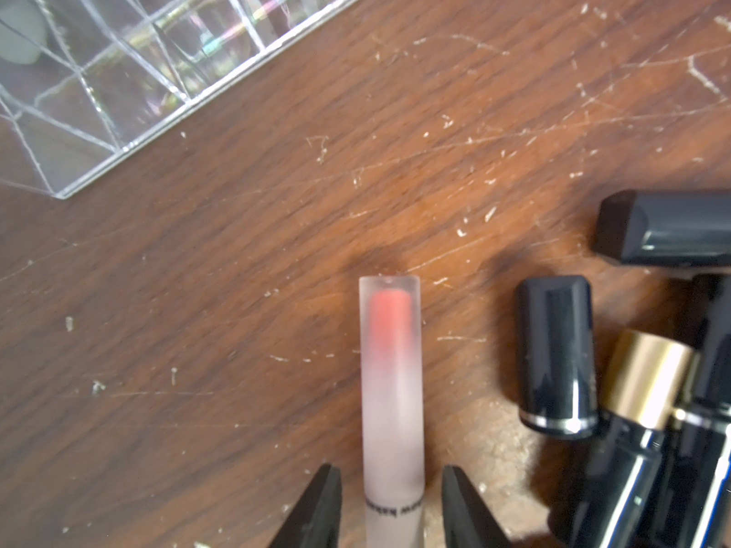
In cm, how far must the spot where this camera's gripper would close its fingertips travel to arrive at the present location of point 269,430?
4.4

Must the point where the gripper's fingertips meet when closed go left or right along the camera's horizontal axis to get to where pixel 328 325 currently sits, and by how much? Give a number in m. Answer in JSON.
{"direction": "left", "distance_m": 0.019}

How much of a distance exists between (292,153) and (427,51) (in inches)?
2.12

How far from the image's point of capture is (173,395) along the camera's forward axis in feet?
0.373

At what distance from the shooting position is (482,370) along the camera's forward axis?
0.099 m

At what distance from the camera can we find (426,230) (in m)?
0.103

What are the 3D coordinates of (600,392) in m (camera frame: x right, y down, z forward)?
(0.072, 0.034, 0.087)

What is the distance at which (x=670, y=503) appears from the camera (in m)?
0.077

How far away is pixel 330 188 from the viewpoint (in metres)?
0.107

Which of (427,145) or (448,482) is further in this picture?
(427,145)

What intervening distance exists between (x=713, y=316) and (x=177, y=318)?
0.167 metres

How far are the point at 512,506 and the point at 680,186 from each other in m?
0.112

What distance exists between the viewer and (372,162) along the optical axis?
106mm

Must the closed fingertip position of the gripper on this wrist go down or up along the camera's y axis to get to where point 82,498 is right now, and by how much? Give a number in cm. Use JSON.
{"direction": "down", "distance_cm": 2.2}

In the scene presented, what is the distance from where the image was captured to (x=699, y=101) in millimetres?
93

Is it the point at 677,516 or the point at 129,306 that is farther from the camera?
the point at 129,306

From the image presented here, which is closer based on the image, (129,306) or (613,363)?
(613,363)

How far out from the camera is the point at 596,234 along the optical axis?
92 millimetres

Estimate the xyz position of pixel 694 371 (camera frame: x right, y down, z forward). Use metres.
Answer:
(0.094, 0.026, 0.079)

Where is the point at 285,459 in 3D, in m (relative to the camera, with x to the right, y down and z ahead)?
(-0.028, 0.061, 0.107)

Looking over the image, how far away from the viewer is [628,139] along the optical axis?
0.095 meters

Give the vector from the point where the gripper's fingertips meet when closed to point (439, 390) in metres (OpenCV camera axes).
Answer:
(0.018, -0.020, 0.010)

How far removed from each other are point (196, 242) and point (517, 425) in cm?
12.5

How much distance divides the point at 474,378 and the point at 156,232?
0.120m

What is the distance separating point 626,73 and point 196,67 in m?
0.137
